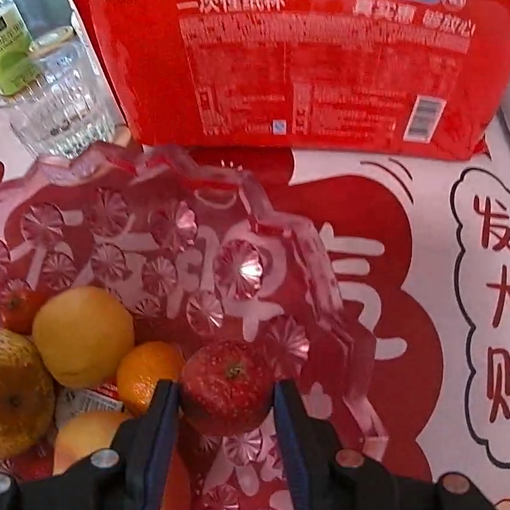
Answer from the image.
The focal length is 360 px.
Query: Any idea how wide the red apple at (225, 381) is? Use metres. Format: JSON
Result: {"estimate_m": 0.030}
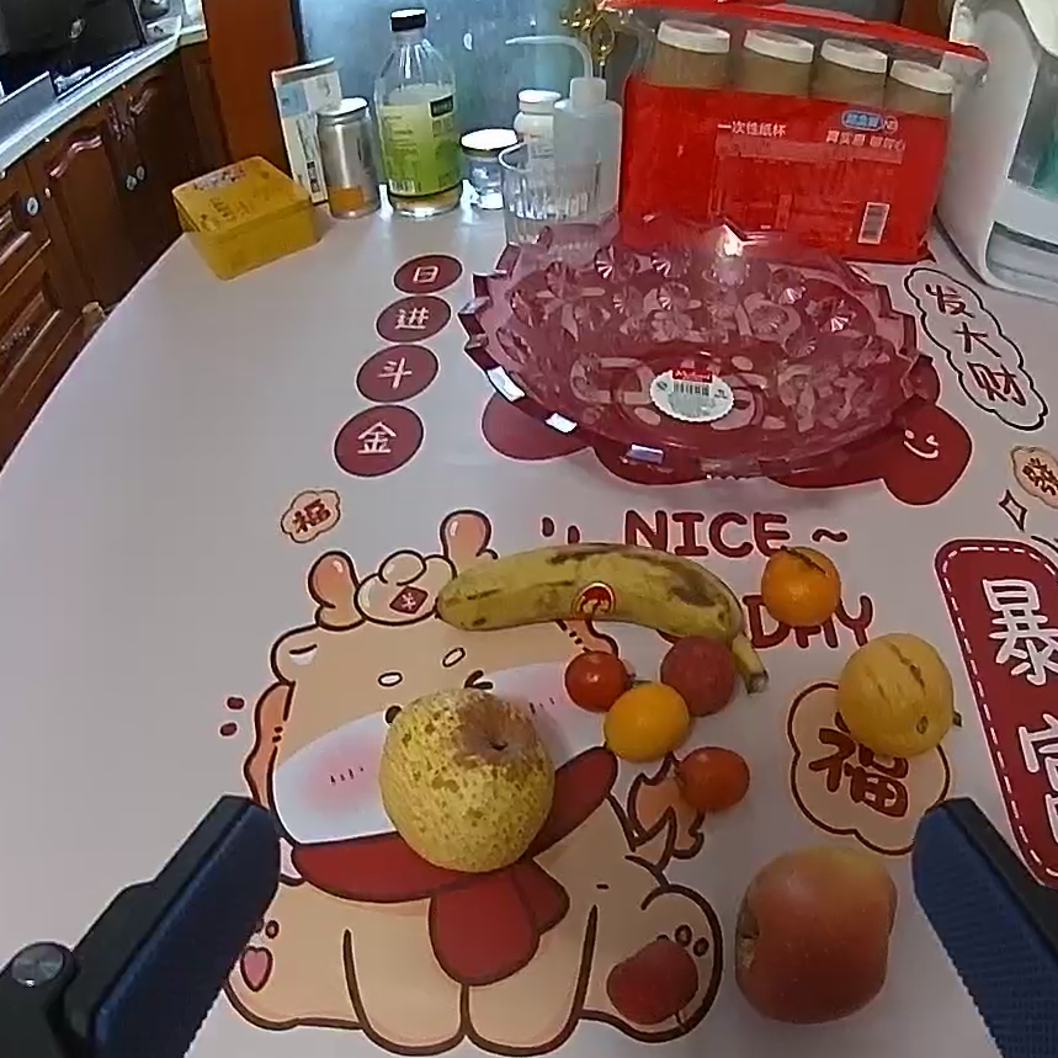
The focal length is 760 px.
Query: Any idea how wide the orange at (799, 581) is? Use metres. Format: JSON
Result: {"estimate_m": 0.038}
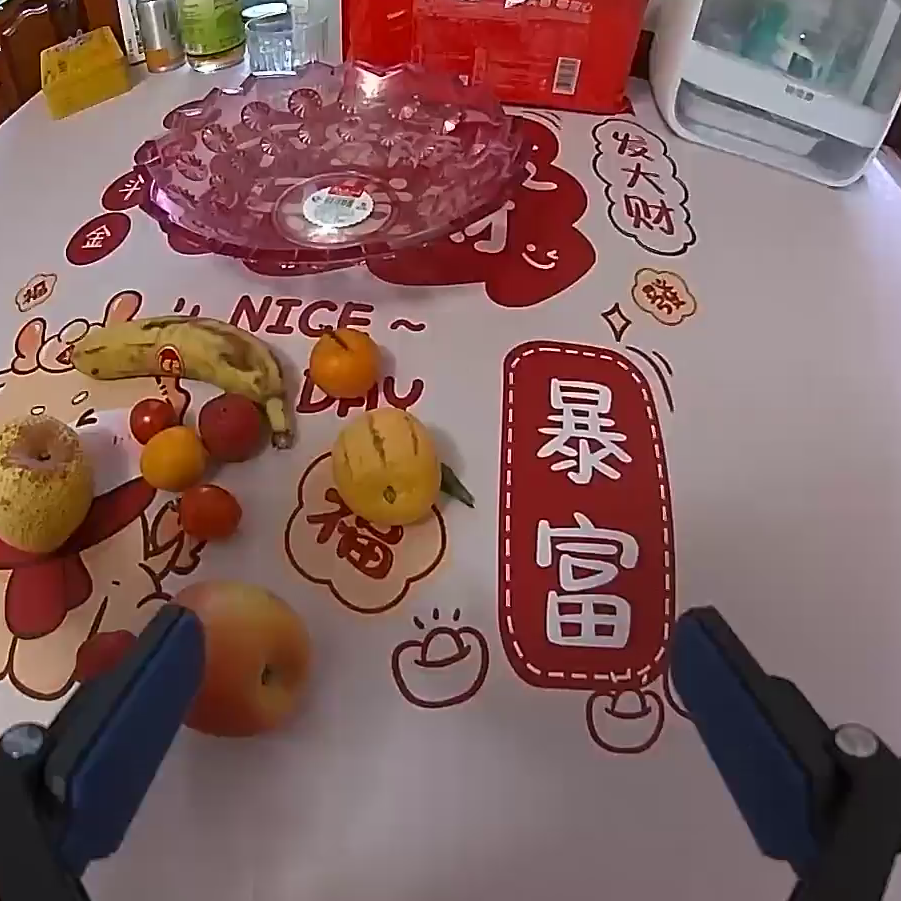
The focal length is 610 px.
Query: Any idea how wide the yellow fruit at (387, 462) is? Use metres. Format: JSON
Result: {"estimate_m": 0.049}
